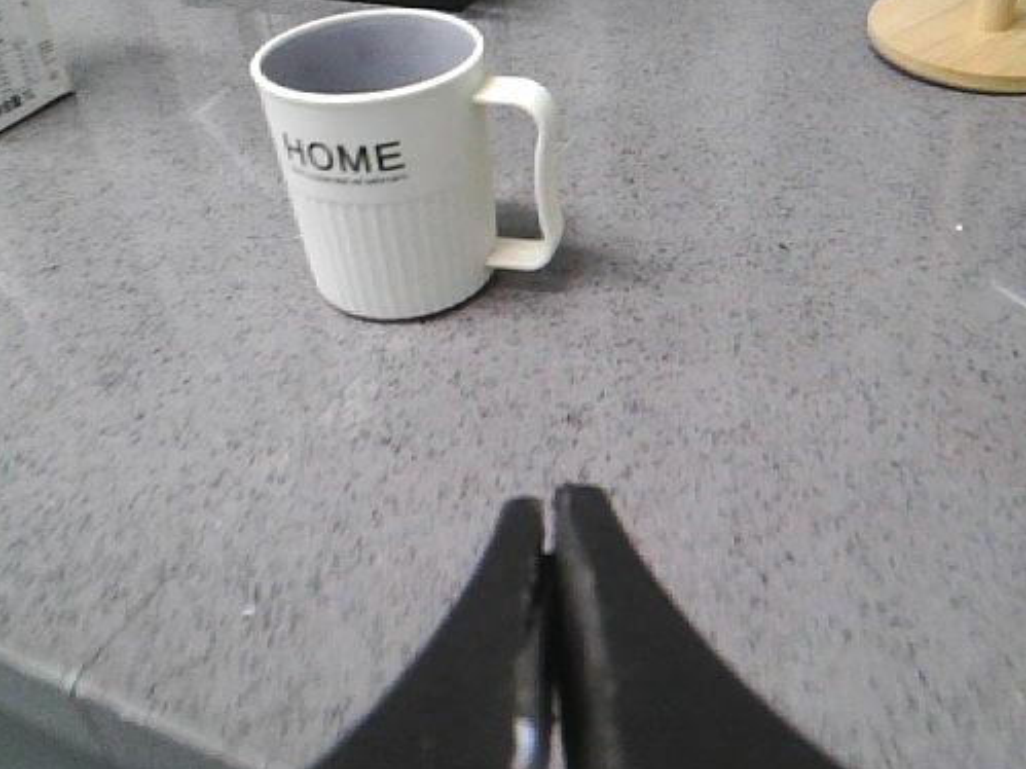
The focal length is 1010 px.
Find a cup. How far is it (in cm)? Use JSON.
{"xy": [375, 97], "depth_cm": 32.9}
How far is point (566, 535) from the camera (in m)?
0.101
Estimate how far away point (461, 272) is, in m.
0.386
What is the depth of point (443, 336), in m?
0.383
